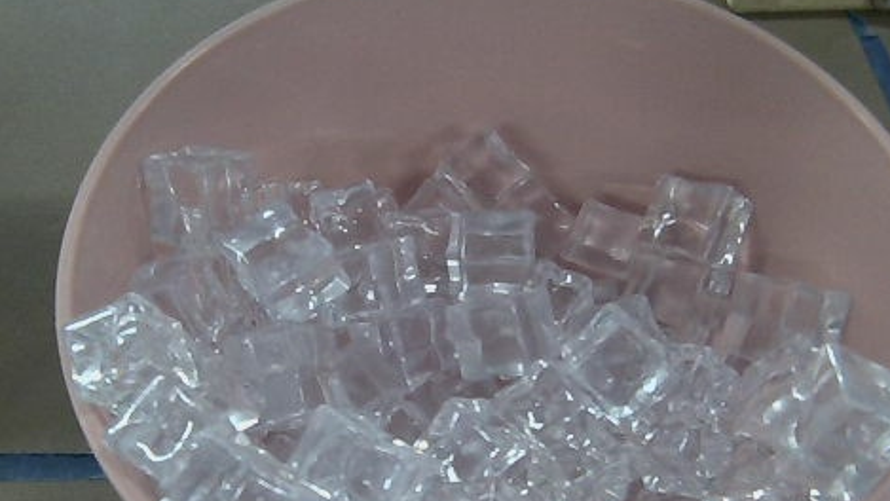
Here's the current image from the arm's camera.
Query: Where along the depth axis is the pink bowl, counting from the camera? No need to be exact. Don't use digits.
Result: twenty-six centimetres
